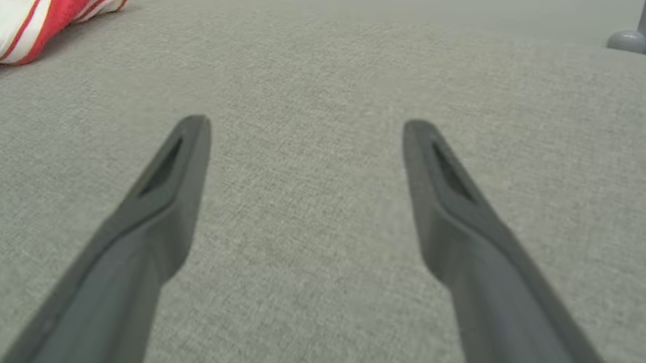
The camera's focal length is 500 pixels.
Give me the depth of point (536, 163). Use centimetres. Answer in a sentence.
Its depth is about 22.7cm.
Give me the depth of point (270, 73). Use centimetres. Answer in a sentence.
Its depth is about 31.0cm.
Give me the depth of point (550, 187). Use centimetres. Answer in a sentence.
Its depth is about 21.6cm.
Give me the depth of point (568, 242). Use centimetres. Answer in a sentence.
Its depth is about 19.5cm.
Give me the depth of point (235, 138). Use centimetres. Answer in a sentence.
Its depth is about 26.2cm.
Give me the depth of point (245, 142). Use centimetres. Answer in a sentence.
Its depth is about 25.8cm.
